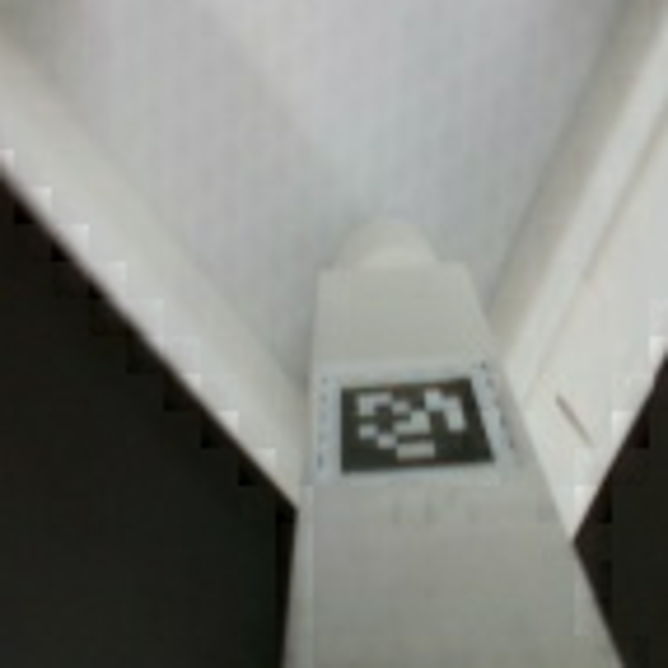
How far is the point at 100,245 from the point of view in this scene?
0.513 ft

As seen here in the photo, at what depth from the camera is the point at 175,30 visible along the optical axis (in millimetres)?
176

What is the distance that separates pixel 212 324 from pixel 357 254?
0.035 metres

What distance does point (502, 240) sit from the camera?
184 mm

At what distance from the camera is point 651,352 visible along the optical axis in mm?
158

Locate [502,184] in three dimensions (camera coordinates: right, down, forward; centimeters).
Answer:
(4.2, -2.1, 18.2)

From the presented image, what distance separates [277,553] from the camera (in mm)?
198

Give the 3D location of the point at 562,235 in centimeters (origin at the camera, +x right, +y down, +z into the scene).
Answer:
(5.0, -1.2, 15.8)

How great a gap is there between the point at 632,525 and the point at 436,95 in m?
0.086

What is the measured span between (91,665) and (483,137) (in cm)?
12.9

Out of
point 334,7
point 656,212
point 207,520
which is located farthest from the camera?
point 207,520

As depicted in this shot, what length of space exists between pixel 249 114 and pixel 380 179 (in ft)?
0.107

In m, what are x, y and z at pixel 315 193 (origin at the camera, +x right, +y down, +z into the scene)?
(-0.005, -0.019, 0.182)

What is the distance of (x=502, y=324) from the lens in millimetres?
172

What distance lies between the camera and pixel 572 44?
177mm

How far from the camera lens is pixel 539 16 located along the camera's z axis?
0.176 metres

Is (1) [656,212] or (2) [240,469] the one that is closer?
(1) [656,212]

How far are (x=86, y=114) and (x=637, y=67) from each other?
12.5 centimetres

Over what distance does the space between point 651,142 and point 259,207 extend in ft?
0.298

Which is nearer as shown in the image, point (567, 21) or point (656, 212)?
point (656, 212)

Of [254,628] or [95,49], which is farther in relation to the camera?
[254,628]

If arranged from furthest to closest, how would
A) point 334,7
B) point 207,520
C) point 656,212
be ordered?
point 207,520
point 334,7
point 656,212

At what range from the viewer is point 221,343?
0.167m
